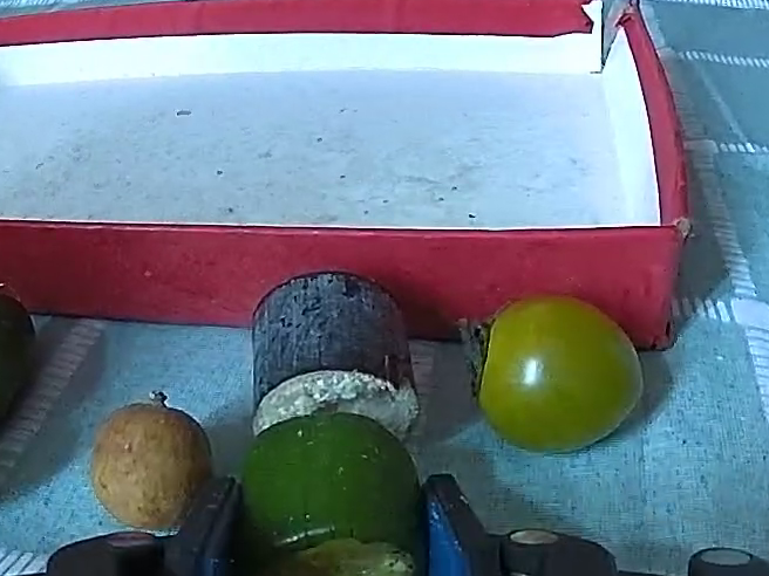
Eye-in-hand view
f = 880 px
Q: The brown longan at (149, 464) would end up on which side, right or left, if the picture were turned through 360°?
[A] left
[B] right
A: [A]
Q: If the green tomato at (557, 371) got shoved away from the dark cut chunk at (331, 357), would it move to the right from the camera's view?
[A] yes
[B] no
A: [A]
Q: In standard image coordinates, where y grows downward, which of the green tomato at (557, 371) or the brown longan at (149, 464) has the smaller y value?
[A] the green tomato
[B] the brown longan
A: [A]
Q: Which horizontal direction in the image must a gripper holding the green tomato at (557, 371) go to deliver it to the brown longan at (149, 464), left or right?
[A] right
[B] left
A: [B]
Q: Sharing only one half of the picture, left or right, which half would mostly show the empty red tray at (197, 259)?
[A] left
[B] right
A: [A]
